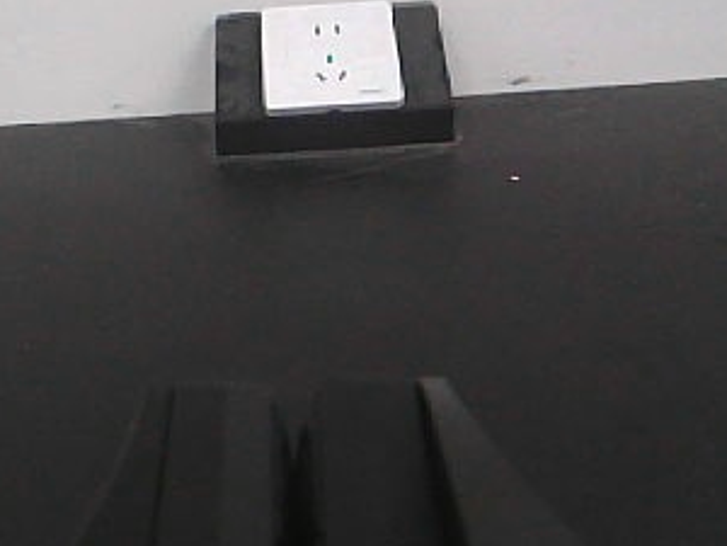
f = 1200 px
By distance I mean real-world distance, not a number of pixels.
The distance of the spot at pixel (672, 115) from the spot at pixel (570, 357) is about 27.4 centimeters.
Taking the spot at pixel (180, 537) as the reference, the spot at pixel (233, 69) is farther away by 64.0 centimeters.
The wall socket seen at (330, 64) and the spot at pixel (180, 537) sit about 65.2 centimeters from each other.
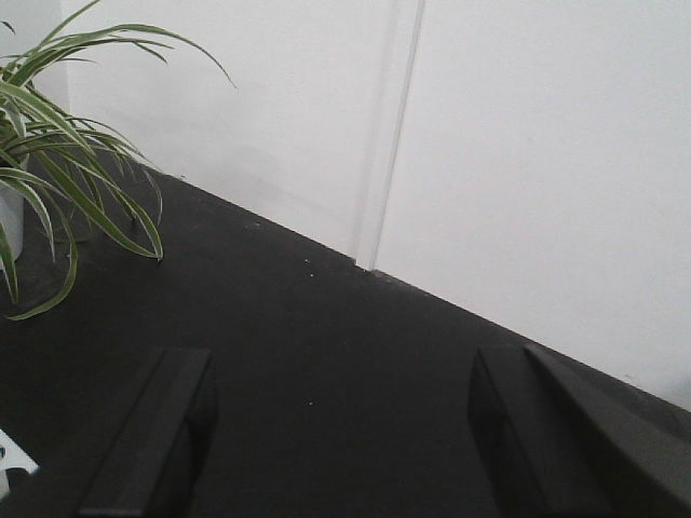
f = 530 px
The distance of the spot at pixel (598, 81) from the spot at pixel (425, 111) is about 19.6 centimeters.
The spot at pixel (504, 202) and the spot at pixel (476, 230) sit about 5.3 centimeters from each other.
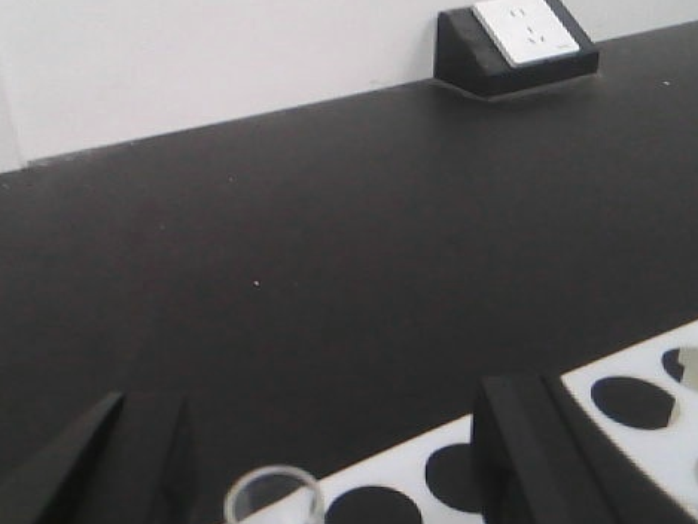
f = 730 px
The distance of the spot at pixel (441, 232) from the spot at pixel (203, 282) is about 16.0 centimeters.
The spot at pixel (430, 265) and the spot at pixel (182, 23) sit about 33.6 centimeters from each other.
